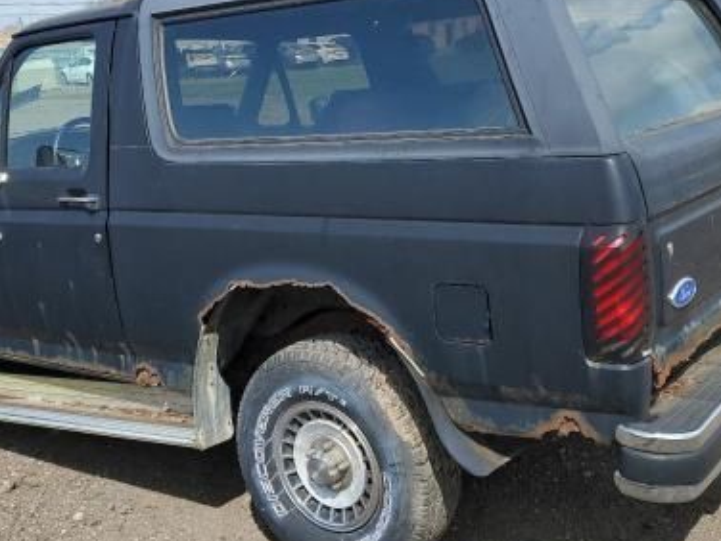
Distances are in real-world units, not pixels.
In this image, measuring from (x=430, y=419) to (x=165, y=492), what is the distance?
1.62 meters

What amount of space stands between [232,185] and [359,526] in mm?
1301

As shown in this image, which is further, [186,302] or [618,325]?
[186,302]

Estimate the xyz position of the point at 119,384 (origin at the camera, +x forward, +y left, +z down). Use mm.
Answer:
(4711, 1049, 497)

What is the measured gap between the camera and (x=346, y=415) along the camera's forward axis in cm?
378

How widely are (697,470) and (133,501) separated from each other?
2.53m

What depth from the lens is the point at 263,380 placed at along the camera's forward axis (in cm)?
398

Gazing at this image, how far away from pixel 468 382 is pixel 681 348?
0.68 meters

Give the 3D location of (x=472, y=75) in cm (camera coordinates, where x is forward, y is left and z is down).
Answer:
(345, -36, -62)

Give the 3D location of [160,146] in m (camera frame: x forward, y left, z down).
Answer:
(4.18, 0.77, -0.48)

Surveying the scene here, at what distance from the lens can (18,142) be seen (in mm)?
4825

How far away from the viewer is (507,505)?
446 centimetres

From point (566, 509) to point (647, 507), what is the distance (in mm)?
315

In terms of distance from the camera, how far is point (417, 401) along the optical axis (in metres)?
3.75

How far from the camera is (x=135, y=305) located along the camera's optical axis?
4.33 metres

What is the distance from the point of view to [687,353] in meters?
3.52

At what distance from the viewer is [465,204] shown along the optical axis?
334cm

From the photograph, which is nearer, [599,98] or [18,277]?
[599,98]

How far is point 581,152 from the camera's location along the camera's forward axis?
313 centimetres

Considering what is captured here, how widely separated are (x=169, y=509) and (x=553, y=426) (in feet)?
6.46
